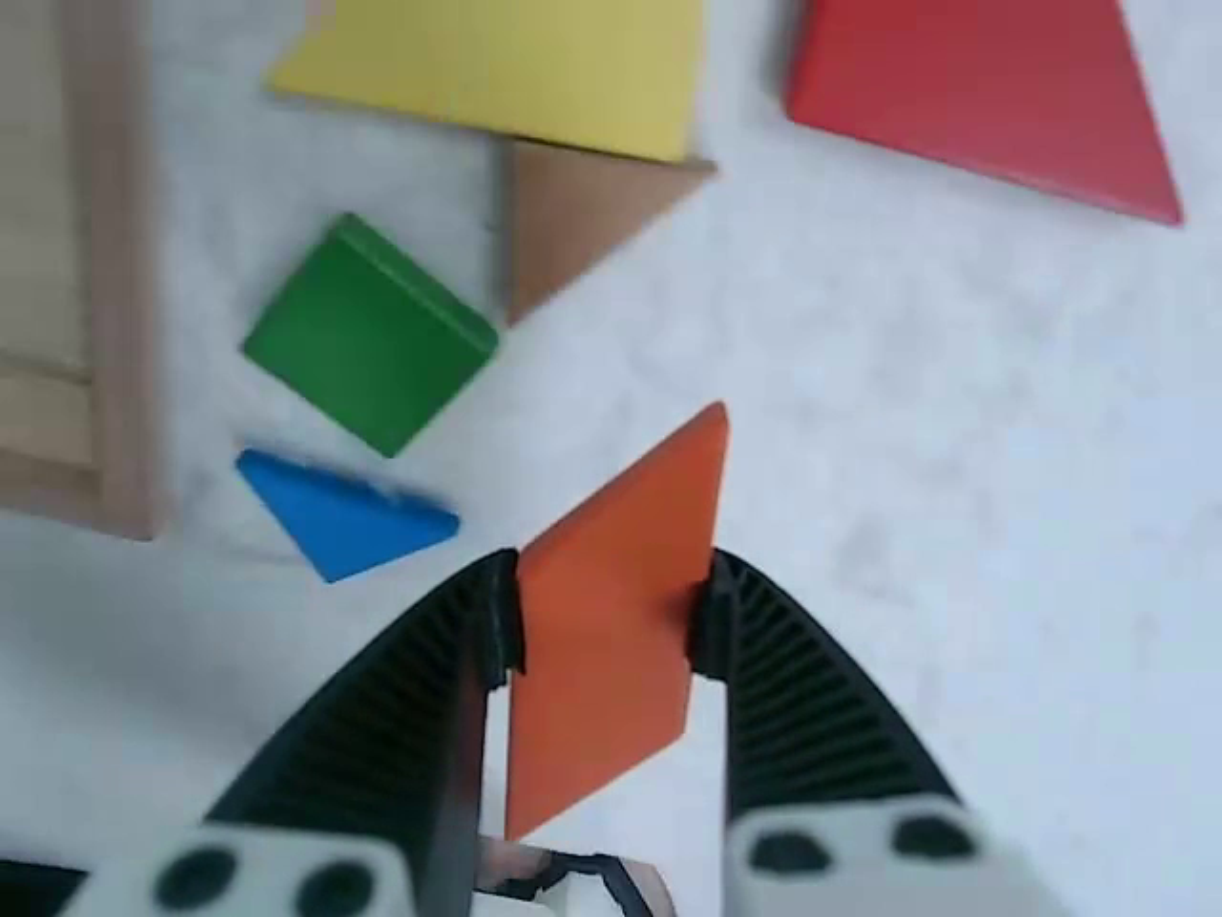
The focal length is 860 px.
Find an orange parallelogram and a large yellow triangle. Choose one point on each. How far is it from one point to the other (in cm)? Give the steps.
Orange parallelogram: pixel (631, 495), depth: about 11.7 cm
Large yellow triangle: pixel (516, 69), depth: about 13.9 cm
Difference in the image plane: about 6.9 cm
Depth difference = 13.9 - 11.7 = 2.2 cm
Distance = sqrt(difference in the image plane^2 + depth difference^2) = sqrt(6.9^2 + 2.2^2) = 7.2 cm
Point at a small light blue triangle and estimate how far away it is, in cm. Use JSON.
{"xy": [342, 511], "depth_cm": 18.5}
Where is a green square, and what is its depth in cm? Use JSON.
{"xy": [365, 333], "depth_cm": 16.2}
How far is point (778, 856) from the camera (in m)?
0.07
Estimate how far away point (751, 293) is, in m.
0.16
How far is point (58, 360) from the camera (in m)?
0.18
